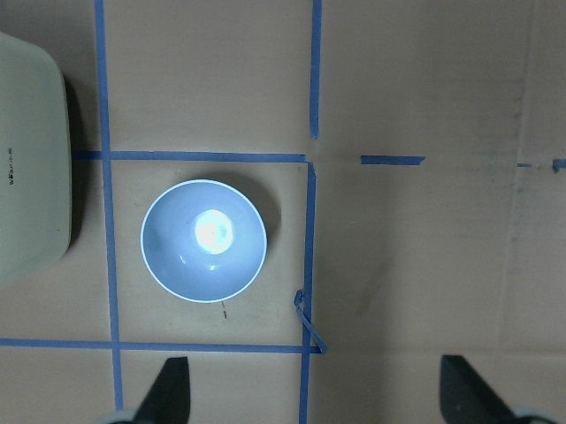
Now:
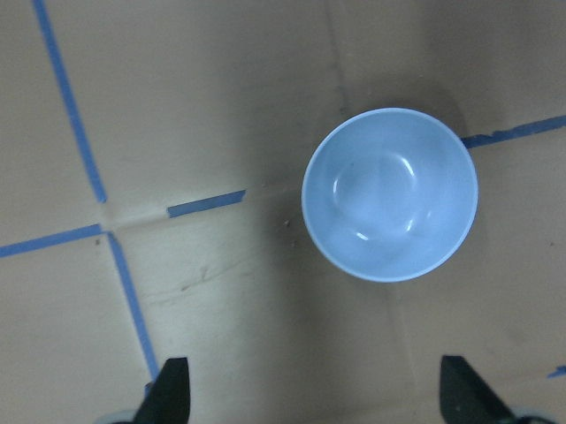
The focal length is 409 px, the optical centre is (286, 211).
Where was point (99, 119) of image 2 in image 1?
[332, 74]
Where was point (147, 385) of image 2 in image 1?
[298, 291]
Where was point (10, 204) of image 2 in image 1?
[240, 121]
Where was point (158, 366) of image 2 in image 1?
[312, 277]
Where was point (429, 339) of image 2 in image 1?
[525, 308]
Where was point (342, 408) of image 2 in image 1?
[442, 346]
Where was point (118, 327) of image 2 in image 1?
[292, 239]
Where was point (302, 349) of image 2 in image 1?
[427, 292]
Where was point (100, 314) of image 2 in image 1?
[281, 225]
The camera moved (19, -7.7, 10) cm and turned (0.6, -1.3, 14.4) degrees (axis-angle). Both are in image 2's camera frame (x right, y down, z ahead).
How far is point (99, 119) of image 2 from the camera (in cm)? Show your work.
Same point in image 1: (332, 74)
Lens distortion: small
With the camera's turn undone = (332, 74) rotated by (-0.6, 1.3, -14.4) degrees = (306, 70)
Disparity in x = 306 − 99 = 207 px
Pixels from centre = 306 − 286 = 20 px
Depth = (focal length × move right − pixels from centre × move ahead) ÷ disparity = (409 × 19 − 20 × 10) ÷ 207 = (7771 − 200) ÷ 207 = 7571 ÷ 207 = 36.6 cm
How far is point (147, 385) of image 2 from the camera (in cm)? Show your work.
Same point in image 1: (298, 291)
Lens distortion: small
With the camera's turn undone = (298, 291) rotated by (-0.6, 1.3, -14.4) degrees = (327, 289)
Disparity in x = 327 − 147 = 180 px
Pixels from centre = 327 − 286 = 41 px
Depth = (focal length × move right − pixels from centre × move ahead) ÷ disparity = (409 × 19 − 41 × 10) ÷ 180 = (7771 − 410) ÷ 180 = 7361 ÷ 180 = 40.9 cm
